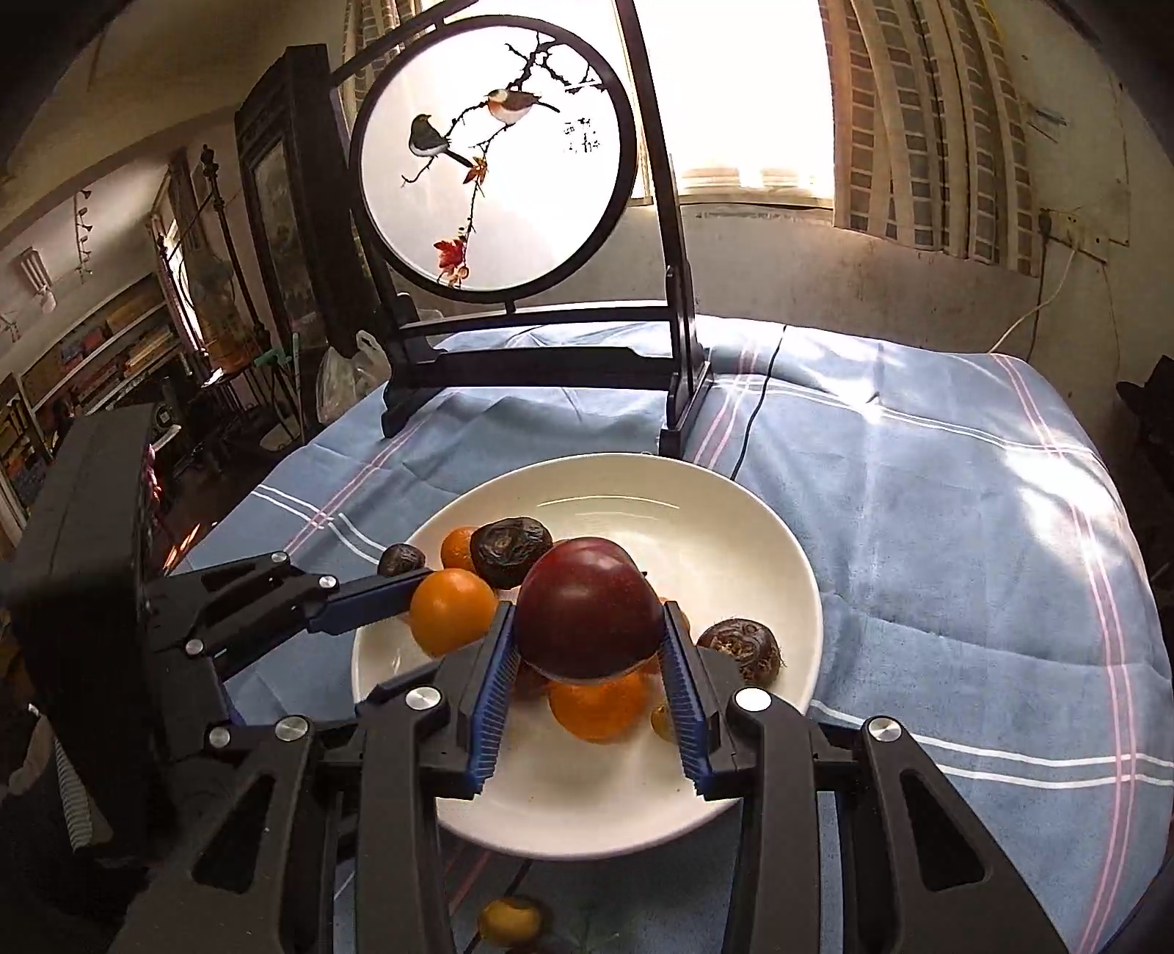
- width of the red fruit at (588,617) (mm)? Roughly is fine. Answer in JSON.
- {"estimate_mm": 37}
